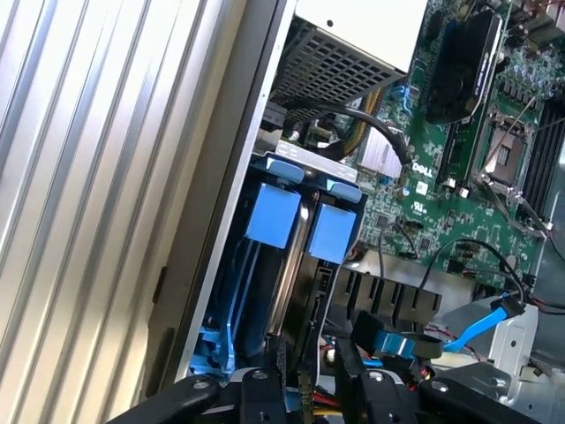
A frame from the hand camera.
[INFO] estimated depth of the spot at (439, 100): 317 millimetres
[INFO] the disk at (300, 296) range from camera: 174 millimetres
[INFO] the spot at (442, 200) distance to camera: 367 millimetres
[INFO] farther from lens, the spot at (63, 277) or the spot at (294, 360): the spot at (63, 277)
